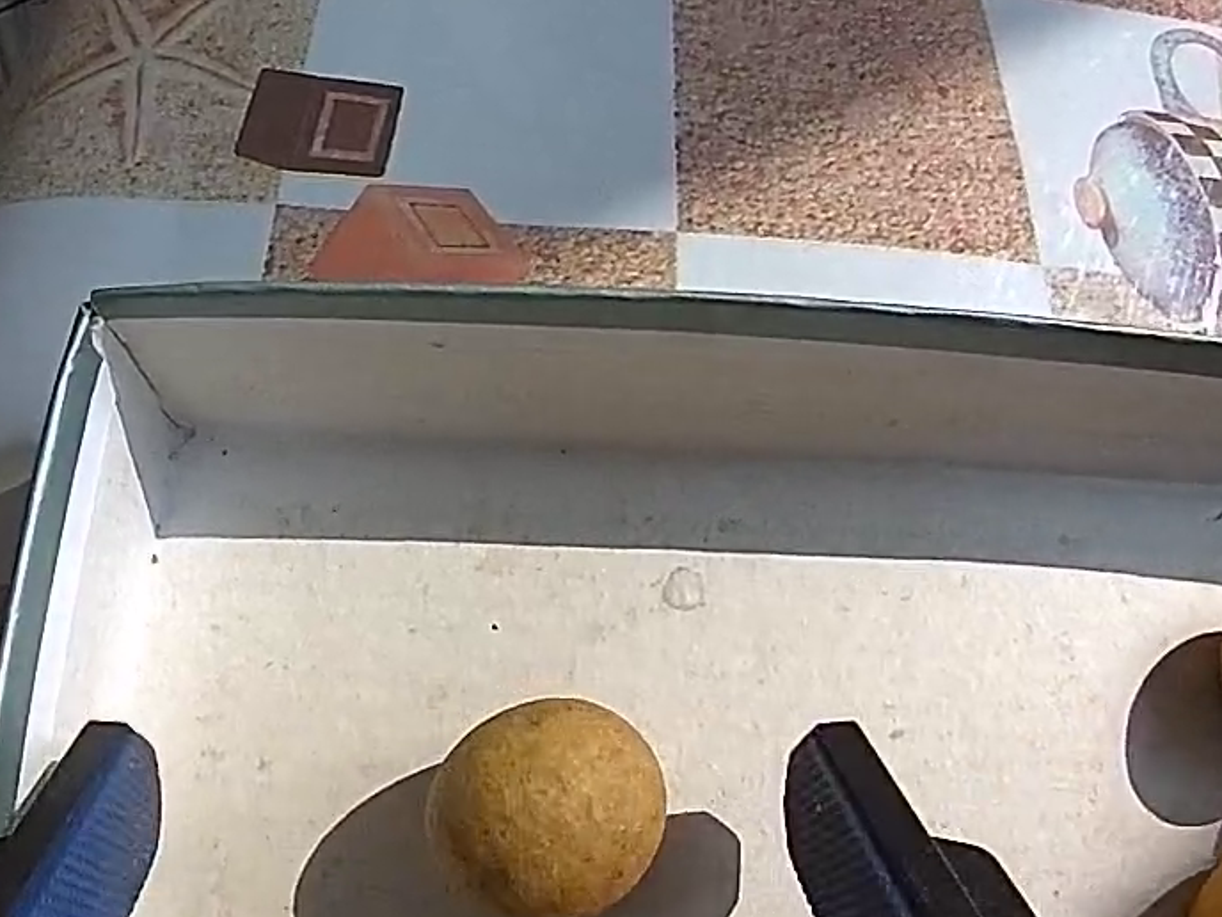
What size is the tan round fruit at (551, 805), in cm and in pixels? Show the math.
Actual span ≈ 2.5 cm
Edges: (486, 903), (613, 713)
Span in the image = √((613 - 486)² + (903 - 713)²) = 229 px
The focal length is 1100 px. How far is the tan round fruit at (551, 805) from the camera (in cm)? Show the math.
Depth = focal length × actual span / span in the image = 1100 × 2.5 / 229 = 12.0 cm
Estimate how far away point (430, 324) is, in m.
0.126
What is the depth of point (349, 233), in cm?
17.0
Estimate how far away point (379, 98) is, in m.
0.179
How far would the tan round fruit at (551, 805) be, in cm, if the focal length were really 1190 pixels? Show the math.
Depth = focal length × actual span / span in the image = 1190 × 2.5 / 229 = 13.0 cm
